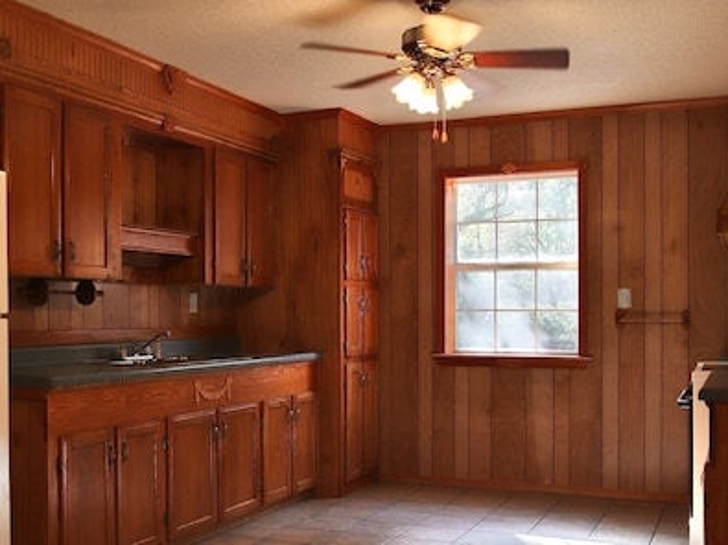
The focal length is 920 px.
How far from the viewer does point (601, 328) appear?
5742 mm

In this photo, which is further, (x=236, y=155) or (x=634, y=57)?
(x=236, y=155)

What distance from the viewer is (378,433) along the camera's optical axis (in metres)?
6.25

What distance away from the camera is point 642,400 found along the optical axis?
18.5 ft

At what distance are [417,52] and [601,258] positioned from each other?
255cm

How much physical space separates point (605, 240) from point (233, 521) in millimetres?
2838

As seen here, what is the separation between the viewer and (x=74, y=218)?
409 cm

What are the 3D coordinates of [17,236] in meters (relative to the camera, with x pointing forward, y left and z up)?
(3.76, 1.43, 0.15)

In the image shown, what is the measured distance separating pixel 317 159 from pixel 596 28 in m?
2.15

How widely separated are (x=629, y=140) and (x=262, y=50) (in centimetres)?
251

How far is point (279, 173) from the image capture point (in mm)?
5872

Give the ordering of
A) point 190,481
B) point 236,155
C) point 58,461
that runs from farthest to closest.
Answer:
1. point 236,155
2. point 190,481
3. point 58,461

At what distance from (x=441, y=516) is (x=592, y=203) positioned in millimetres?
2160

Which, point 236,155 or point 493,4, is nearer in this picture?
point 493,4

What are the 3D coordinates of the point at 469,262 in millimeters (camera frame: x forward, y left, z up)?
(6152, -704, 67)

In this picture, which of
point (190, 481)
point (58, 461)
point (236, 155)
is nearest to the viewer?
point (58, 461)

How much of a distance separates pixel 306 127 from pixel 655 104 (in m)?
2.15

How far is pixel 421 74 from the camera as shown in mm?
3840

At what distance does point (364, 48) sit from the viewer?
4409mm

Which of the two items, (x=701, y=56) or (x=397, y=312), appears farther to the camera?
(x=397, y=312)

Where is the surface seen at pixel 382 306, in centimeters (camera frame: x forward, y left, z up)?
(628, -13, -23)

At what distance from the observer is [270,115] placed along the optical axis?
5740 mm

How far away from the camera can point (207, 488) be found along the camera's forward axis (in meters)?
4.55
